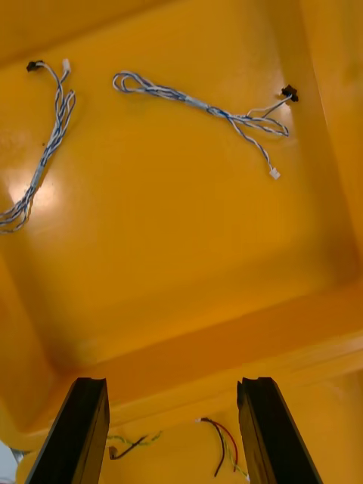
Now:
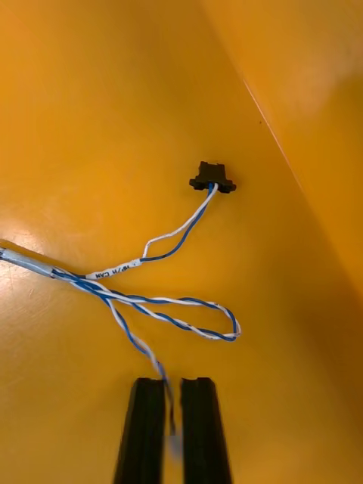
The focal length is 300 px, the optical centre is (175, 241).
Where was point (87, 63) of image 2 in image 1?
[246, 30]
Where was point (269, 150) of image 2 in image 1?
[315, 88]
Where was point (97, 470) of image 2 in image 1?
[202, 223]
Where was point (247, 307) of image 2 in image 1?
[288, 159]
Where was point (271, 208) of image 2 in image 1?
[309, 115]
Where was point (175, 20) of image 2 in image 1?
[289, 19]
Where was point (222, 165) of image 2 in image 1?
[296, 90]
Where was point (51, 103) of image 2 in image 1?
[225, 44]
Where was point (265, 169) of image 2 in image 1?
[311, 97]
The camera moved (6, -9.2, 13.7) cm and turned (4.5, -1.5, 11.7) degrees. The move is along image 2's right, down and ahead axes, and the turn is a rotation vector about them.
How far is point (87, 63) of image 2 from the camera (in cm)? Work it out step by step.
Match in image 1: (246, 30)
Lens distortion: too large to triangulate
Depth by eye ~ 10.4 cm
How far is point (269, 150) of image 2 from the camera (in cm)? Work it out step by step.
Match in image 1: (315, 88)
Lens distortion: small
With the camera's turn undone = (315, 88) rotated by (-4.5, 1.5, -11.7) degrees = (288, 90)
Parallax in y = 90 - 150 = -60 px
Pixels from centre = 90 - 241 = -151 px
Depth = (focal length * move down - pixels from centre * move ahead) / parallax = (300 * (-9.2) - (-151) * 13.7) / (-60) = (-2760 - (-2068.7)) / (-60) = -691.3 / (-60) = 11.5 cm
